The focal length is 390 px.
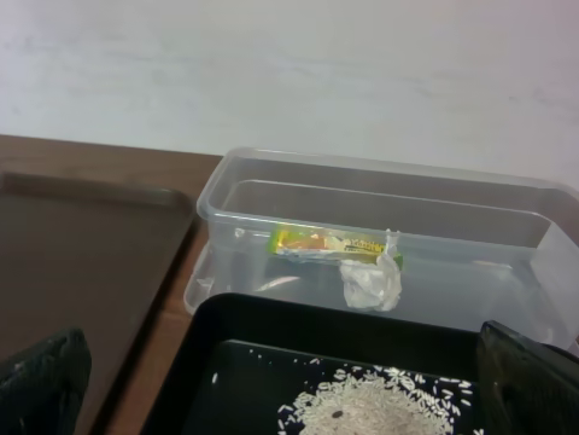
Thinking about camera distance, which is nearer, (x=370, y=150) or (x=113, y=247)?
(x=113, y=247)

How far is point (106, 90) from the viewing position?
568 millimetres

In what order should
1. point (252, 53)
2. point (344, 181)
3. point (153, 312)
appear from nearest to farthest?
point (153, 312) → point (344, 181) → point (252, 53)

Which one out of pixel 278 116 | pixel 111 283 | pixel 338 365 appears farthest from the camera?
pixel 278 116

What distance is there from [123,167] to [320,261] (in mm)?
381

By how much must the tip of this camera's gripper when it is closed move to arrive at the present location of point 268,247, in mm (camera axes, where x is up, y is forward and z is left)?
(13, 185, 11)

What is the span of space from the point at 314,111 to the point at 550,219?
0.323 meters

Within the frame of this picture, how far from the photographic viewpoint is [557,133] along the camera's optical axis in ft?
1.816

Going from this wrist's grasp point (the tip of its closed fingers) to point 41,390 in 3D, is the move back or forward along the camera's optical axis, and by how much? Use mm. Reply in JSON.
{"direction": "back", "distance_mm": 18}

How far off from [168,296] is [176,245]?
63 mm

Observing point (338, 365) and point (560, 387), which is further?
point (338, 365)

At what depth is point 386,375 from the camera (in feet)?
0.924

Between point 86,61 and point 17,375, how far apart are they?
23.38 inches

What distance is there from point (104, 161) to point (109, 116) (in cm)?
7.8

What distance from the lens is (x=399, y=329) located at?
274 millimetres

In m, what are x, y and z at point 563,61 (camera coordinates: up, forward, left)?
(0.198, 0.506, -0.348)

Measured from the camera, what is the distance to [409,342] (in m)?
0.277

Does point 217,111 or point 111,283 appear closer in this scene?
point 111,283

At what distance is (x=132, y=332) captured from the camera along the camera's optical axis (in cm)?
28.9

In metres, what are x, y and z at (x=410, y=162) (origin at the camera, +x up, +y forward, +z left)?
(0.082, 0.591, -0.180)

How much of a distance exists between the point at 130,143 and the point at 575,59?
2.060 feet

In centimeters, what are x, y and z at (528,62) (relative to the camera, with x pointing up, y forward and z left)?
(19.9, 50.9, -30.7)

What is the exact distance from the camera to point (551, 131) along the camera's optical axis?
552mm

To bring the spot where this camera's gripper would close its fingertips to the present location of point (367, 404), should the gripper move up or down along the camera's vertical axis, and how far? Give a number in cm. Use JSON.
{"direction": "down", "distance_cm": 8.8}

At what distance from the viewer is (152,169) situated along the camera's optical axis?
0.546 m

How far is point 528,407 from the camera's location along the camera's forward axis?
72 mm

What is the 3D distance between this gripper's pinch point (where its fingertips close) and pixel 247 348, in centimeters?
21.1
